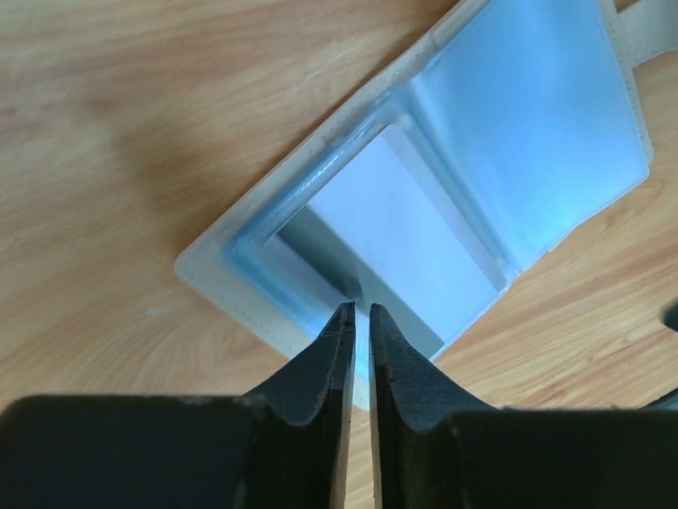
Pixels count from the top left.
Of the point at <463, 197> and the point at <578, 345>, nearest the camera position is the point at <463, 197>.
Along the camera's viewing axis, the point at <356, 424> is 20.0 cm out.
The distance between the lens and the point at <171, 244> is 13.8 cm.
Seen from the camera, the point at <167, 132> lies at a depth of 12.4 cm.
